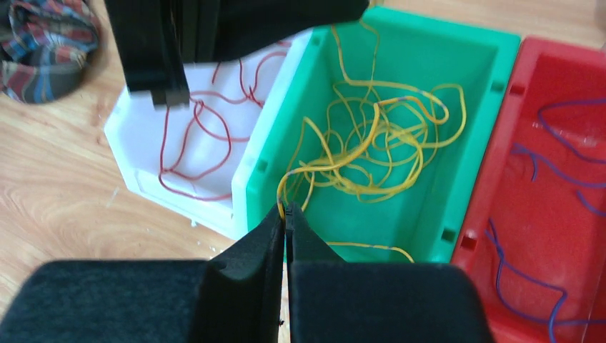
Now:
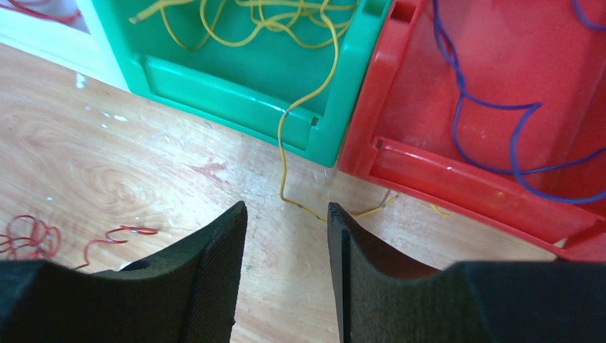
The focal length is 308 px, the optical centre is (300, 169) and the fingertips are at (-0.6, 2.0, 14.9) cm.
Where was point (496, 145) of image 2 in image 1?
[531, 300]
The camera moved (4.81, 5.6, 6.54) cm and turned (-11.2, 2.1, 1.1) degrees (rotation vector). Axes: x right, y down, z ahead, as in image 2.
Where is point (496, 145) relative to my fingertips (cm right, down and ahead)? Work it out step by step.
Same point in image 1: (531, 300)
Lens distortion: small
Without the rotation = (531, 300) rotated by (11.2, -2.1, -1.1) degrees = (503, 227)
Shift in y = 227 - 145 = 82 px
Pixels from centre = 227 - 169 = 58 px
Depth = (focal length * move down - pixels from centre * move ahead) / shift = (308 * 5.6 - 58 * 6.54) / 82 = (1724.8 - 379.32) / 82 = 1345.48 / 82 = 16.4 cm
Right of the camera = (x - centre x) * depth / focal length = (496 - 300) * 16.4 / 308 = 10.4 cm
Down from the camera = (y - centre y) * depth / focal length = (145 - 169) * 16.4 / 308 = -1.3 cm
Offset = (right, down, depth) - fingertips = (10.4, -1.3, 16.4) - (-0.6, 2.0, 14.9) = (11.0, -3.3, 1.5) cm
Is that point where the fingertips would close? no
